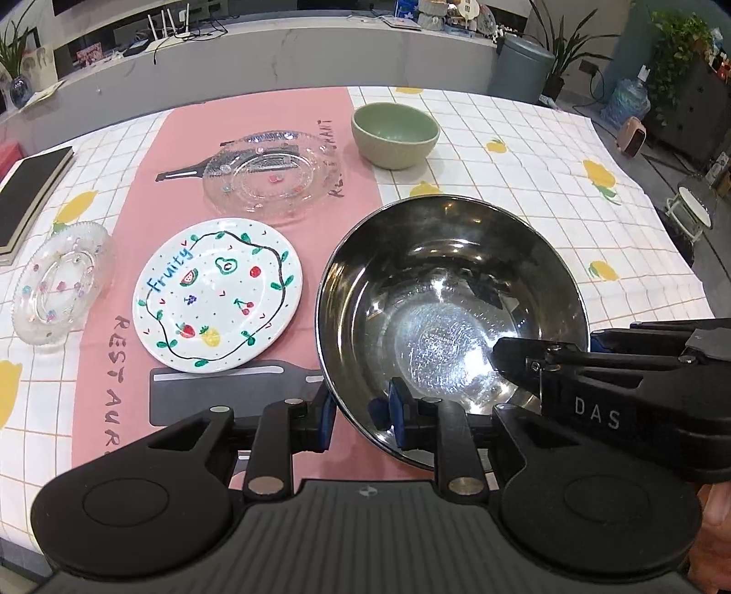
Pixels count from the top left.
### Does the photo show a round stainless-steel bowl?
yes

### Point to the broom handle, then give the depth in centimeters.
I can't tell, because I don't see any broom handle.

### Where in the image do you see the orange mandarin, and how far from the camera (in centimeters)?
I can't find the orange mandarin in this picture.

### What's the depth to the white fruit-painted plate (centimeters)? Answer in a sentence.
Looking through the camera, the white fruit-painted plate is about 25.9 cm away.

### Is it the case that the spot at pixel (401, 34) is closer to the camera than the spot at pixel (292, 212)?
no

